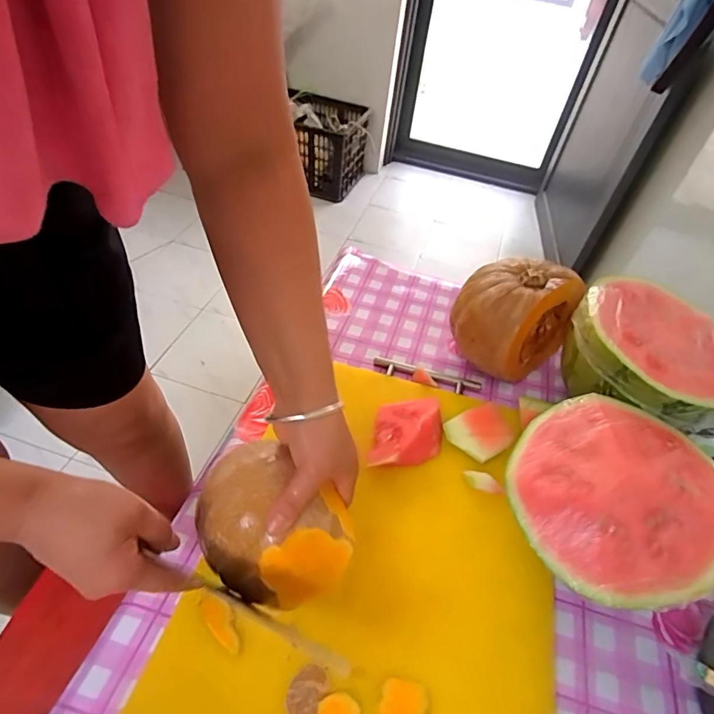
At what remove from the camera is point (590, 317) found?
20.16 inches

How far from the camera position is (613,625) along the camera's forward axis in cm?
42.7

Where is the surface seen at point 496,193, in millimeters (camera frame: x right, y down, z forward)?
(652, -757, 2145)

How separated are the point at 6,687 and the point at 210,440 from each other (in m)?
0.659

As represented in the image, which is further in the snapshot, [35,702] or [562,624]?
[35,702]

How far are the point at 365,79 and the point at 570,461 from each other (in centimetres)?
206.1

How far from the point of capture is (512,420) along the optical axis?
1.861 ft

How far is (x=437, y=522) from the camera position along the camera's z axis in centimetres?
48.7

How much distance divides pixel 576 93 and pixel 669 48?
2.866ft

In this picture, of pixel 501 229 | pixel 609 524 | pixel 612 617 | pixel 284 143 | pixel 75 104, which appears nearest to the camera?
pixel 75 104

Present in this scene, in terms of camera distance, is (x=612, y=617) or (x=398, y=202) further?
(x=398, y=202)

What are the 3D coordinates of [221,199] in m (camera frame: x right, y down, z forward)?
(-0.109, -0.125, 0.367)

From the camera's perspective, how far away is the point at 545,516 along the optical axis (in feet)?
1.352

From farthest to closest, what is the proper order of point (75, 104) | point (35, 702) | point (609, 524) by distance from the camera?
1. point (35, 702)
2. point (609, 524)
3. point (75, 104)

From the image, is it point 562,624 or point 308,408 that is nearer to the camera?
point 308,408

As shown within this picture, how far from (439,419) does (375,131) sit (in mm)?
1864

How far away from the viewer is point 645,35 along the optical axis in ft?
5.068

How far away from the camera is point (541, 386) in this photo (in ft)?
2.076

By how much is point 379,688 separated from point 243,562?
0.514 feet

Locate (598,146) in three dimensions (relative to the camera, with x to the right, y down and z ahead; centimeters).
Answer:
(90.7, -78.4, 173.0)

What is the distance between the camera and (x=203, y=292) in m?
1.739

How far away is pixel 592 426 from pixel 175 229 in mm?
1723

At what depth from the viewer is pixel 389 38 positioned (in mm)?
1954
